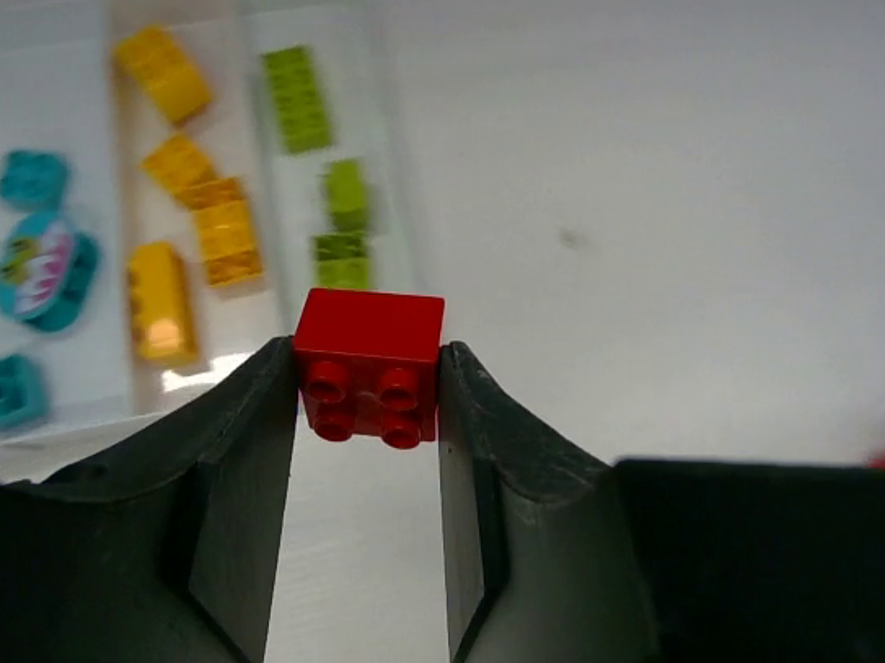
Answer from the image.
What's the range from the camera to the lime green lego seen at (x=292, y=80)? The lime green lego seen at (x=292, y=80) sits about 38.9 centimetres away.
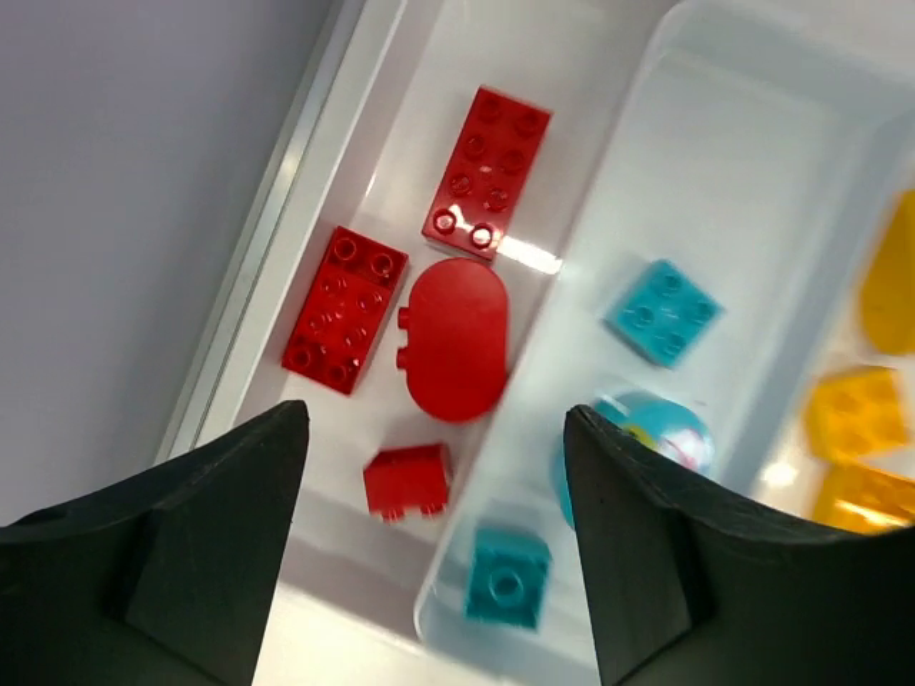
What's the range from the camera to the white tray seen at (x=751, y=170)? The white tray seen at (x=751, y=170) sits about 22.6 centimetres away.
